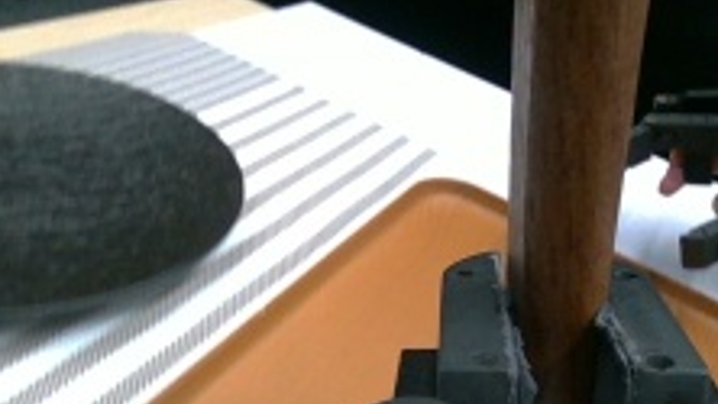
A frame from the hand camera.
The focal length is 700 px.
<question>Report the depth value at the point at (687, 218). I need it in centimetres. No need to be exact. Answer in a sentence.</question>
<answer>The point at (687, 218) sits 50 cm from the camera.</answer>
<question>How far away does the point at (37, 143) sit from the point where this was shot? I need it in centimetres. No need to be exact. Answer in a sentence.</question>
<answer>The z-distance from the camera to the point at (37, 143) is 40 cm.</answer>
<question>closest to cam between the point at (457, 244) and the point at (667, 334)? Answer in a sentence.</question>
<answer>From the camera's viewpoint, the closer of the point at (457, 244) and the point at (667, 334) is the point at (667, 334).</answer>
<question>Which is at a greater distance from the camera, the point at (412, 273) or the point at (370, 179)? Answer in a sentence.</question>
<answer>Given the point at (412, 273) and the point at (370, 179), the farther one from the lens is the point at (370, 179).</answer>
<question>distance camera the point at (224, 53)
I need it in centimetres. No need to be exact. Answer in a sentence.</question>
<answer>The camera depth at the point at (224, 53) is 58 cm.</answer>
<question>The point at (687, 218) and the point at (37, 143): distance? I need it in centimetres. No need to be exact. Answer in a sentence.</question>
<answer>The real-world distance between the point at (687, 218) and the point at (37, 143) is approximately 43 cm.</answer>
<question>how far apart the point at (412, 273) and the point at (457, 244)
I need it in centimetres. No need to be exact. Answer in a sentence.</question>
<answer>In the real scene, the point at (412, 273) and the point at (457, 244) are separated by 5 cm, point to point.</answer>
